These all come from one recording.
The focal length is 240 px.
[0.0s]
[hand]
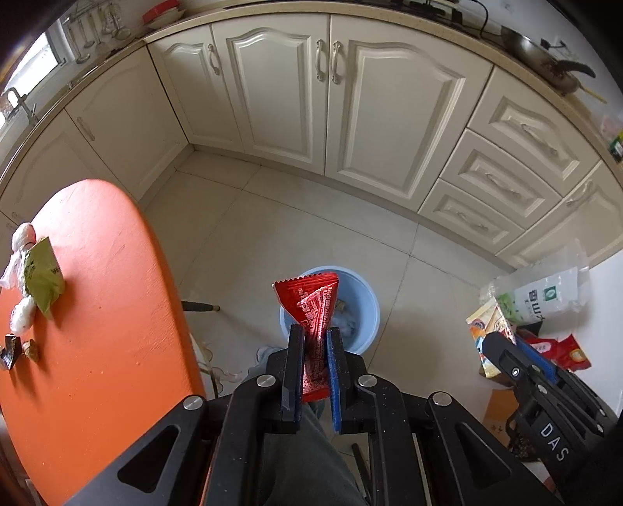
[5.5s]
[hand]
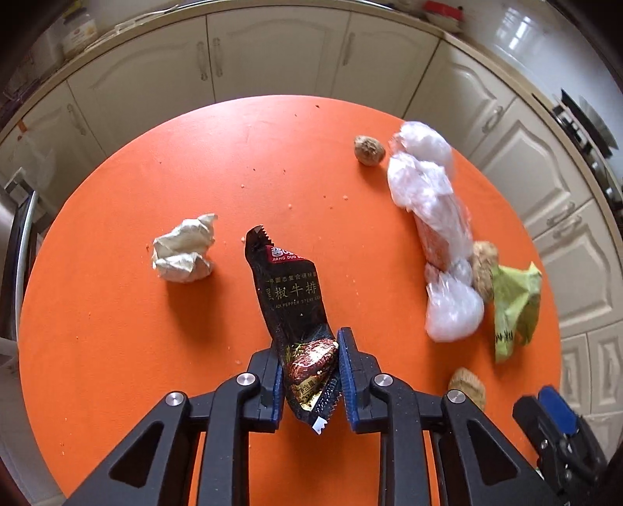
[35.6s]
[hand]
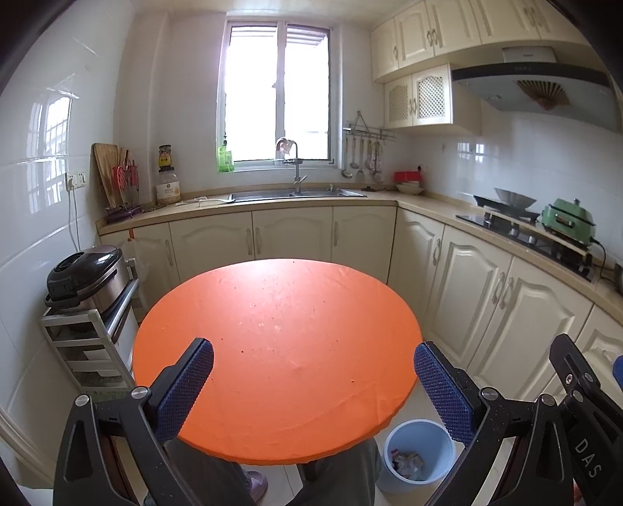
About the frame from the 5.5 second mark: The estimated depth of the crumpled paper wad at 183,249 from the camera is 4.8 inches.
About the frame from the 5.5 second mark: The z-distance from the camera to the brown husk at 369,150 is 6.7 inches.
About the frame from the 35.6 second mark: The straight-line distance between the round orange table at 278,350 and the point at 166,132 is 71.8 inches.
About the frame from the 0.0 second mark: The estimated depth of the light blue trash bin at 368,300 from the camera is 24.2 inches.
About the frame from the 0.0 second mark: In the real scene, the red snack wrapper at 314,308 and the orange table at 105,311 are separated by 6.3 inches, point to point.
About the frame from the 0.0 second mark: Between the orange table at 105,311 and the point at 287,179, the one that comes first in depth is the orange table at 105,311.
